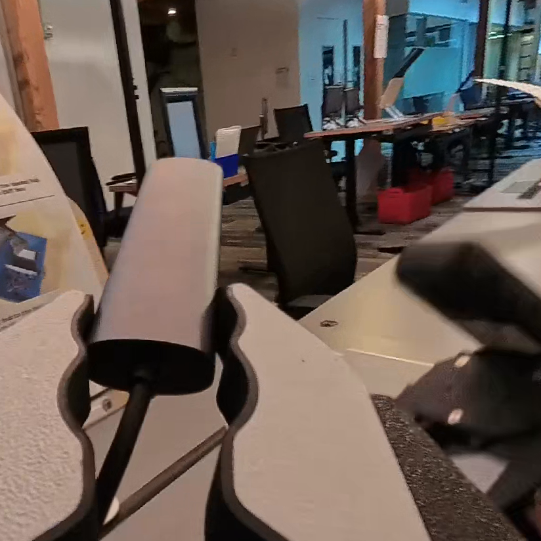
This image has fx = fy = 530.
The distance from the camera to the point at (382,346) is 96 centimetres.
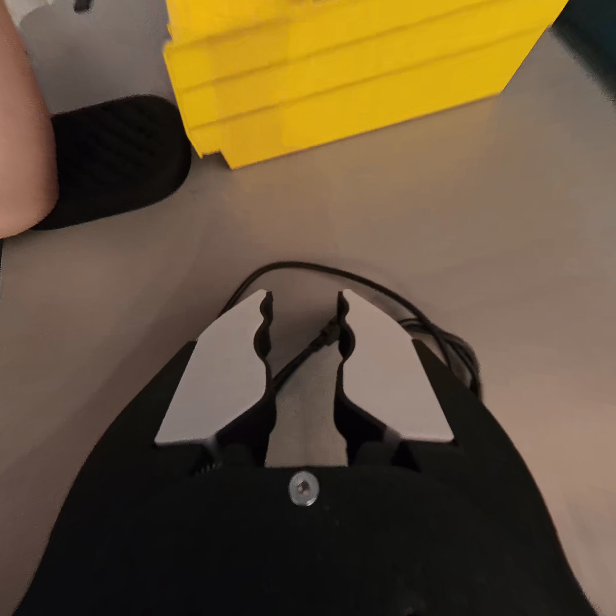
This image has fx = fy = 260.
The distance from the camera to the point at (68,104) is 29 centimetres.
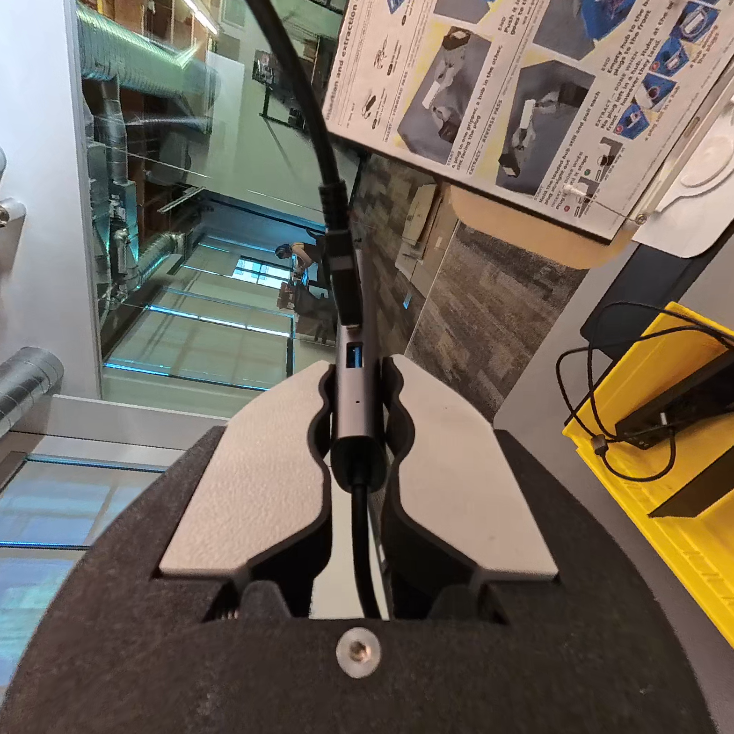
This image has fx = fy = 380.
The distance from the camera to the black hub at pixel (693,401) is 45 centimetres.
